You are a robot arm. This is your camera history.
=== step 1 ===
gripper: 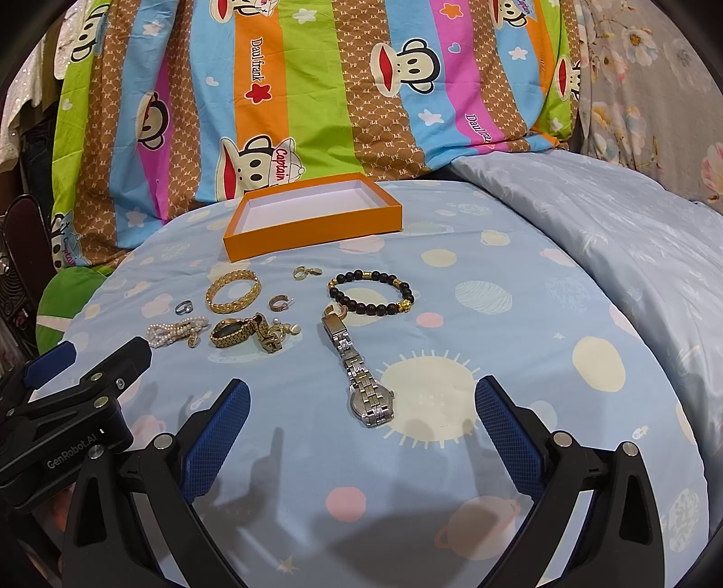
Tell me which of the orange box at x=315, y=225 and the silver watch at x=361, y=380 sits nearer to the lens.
The silver watch
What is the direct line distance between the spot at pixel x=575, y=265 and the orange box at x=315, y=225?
Approx. 29.8 cm
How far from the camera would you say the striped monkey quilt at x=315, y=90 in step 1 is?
Approx. 53.9 cm
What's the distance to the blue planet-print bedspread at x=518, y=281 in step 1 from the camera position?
Approx. 23.0 cm
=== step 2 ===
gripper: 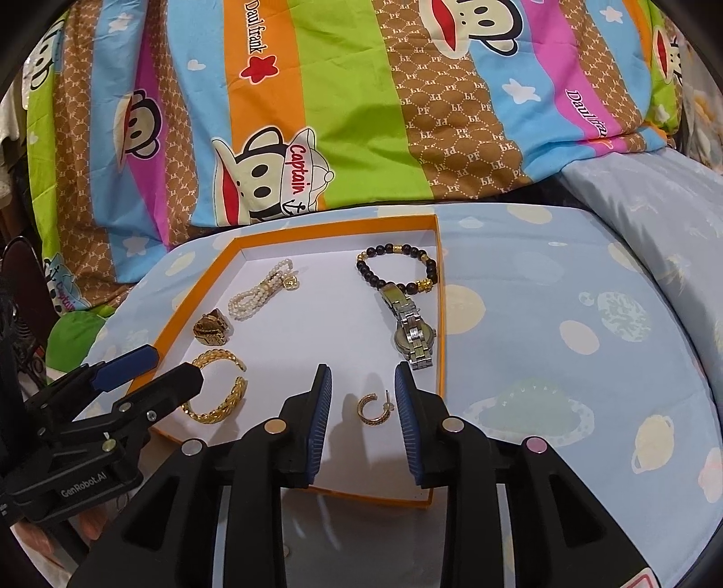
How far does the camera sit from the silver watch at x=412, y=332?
Approx. 16.2 cm
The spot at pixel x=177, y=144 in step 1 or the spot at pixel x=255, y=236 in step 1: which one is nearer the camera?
The spot at pixel x=255, y=236 in step 1
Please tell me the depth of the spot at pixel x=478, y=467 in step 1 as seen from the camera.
Approx. 11.6 cm
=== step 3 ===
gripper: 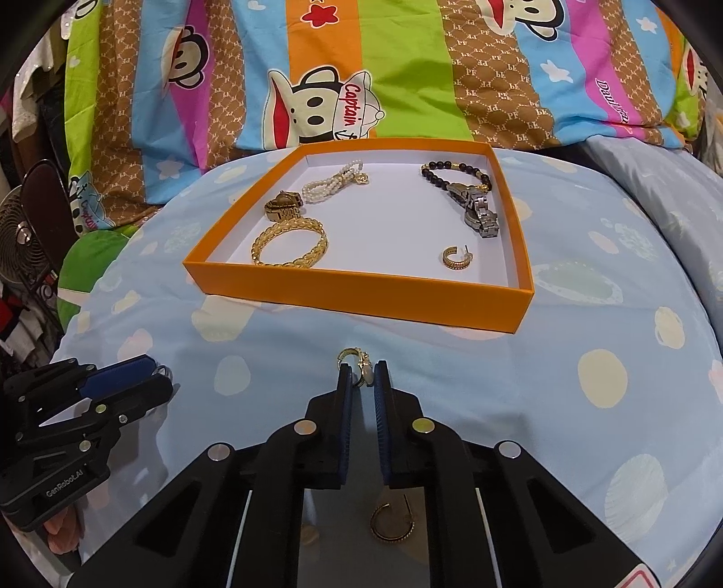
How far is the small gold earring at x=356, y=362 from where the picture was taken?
Approx. 13.1 cm
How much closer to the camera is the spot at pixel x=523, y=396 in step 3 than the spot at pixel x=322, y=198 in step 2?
27.9 cm
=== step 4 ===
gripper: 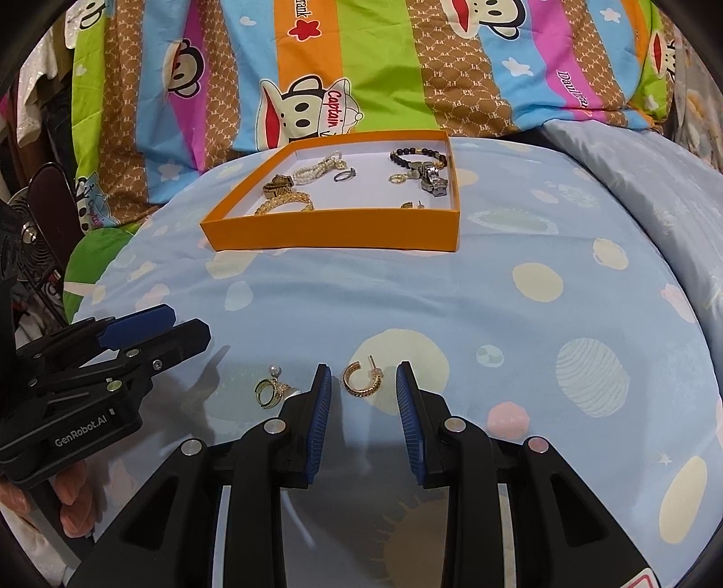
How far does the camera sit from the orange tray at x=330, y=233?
Approx. 18.8 cm
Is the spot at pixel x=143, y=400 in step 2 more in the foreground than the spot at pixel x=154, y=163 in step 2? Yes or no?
Yes
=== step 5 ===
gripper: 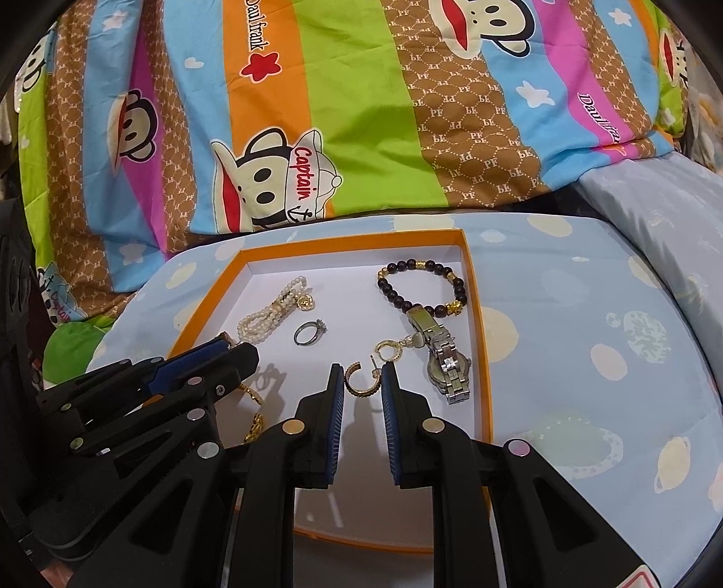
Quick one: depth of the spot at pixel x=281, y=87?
Approx. 32.5 cm
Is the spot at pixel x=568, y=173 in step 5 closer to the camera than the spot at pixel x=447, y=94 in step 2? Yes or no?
Yes
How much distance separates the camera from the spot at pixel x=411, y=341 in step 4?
Approx. 13.9 cm
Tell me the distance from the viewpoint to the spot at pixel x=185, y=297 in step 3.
Approx. 18.6 cm
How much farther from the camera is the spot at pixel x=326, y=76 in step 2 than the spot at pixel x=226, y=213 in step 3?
14.2 cm
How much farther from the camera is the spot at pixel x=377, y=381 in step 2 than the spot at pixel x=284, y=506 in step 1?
4.7 cm
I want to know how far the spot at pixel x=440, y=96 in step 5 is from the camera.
Approx. 29.9 cm
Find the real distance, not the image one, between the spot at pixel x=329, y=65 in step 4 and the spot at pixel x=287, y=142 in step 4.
Approx. 18.5 cm
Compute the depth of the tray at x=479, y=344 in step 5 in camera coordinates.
Approx. 13.8 cm
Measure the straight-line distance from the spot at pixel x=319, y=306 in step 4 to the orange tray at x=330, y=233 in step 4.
Approx. 5.5 cm
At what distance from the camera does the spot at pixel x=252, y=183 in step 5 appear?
Approx. 36.3 cm
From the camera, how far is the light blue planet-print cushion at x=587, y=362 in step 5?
Approx. 12.9 cm
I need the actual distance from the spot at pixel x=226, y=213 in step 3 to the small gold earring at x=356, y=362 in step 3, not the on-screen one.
Approx. 15.7 cm
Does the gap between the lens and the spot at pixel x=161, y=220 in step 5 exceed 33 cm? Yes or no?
Yes
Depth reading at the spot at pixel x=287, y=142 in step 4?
Approx. 46.5 cm
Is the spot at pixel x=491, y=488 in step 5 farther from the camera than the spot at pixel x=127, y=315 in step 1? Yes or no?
No
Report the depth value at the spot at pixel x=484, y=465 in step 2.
Approx. 5.9 cm
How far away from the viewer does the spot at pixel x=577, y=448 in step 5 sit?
Approx. 9.8 cm
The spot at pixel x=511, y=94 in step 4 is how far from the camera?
Approx. 34.3 cm
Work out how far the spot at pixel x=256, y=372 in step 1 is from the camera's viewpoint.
Approx. 17.6 cm
